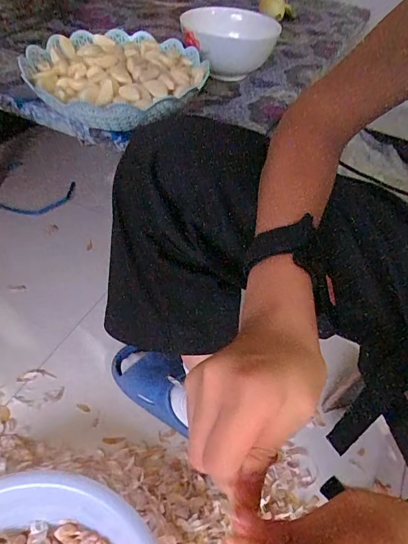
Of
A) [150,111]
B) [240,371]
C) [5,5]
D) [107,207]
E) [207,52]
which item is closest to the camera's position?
[240,371]

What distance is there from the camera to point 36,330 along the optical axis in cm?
68.9

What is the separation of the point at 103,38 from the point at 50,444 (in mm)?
569

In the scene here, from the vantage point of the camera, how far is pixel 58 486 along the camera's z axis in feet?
1.524

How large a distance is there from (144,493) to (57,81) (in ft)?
1.759

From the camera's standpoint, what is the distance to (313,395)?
18.9cm

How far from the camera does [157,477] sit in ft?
1.790

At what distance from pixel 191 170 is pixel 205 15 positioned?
32.1 cm

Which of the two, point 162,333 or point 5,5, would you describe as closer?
point 162,333

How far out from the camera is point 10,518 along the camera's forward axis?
0.471m

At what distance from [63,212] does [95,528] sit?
0.636 meters

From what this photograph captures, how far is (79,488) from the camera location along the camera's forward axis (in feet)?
1.539

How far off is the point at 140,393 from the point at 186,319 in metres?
0.236

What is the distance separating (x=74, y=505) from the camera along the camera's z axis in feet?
1.557

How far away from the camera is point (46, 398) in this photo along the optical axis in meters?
0.615

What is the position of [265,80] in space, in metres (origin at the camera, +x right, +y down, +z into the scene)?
(0.092, -0.284, 0.566)

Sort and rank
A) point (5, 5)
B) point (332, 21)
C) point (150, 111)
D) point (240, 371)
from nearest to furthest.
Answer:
point (240, 371)
point (150, 111)
point (5, 5)
point (332, 21)

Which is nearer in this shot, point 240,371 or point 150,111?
point 240,371

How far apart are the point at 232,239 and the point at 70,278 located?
48.5 cm

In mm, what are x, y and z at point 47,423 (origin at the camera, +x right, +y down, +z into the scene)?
(-242, 234, 591)

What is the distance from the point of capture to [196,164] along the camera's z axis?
1.206 feet

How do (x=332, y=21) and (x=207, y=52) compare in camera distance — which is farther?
(x=332, y=21)

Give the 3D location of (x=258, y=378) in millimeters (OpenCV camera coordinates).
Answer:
(26, 50, 179)
